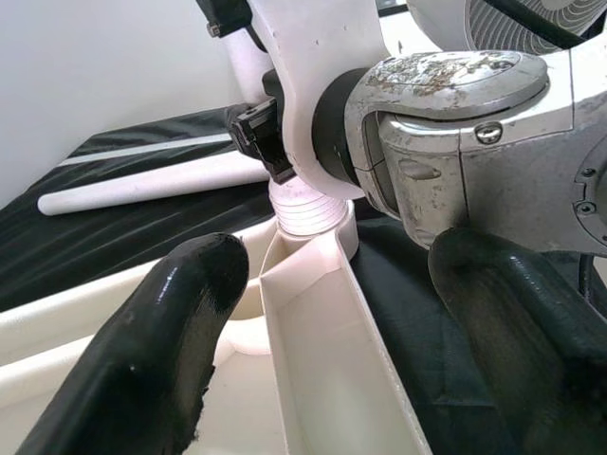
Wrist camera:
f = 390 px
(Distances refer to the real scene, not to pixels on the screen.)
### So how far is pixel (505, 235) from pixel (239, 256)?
about 6.8 cm

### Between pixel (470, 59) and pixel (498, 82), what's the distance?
about 1.5 cm

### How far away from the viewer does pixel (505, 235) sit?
about 9.7 cm

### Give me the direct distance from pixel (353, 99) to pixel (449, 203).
about 4.3 cm

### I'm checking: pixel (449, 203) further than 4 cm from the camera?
yes

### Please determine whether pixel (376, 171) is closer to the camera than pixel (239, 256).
no

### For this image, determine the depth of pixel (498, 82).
about 8.4 cm

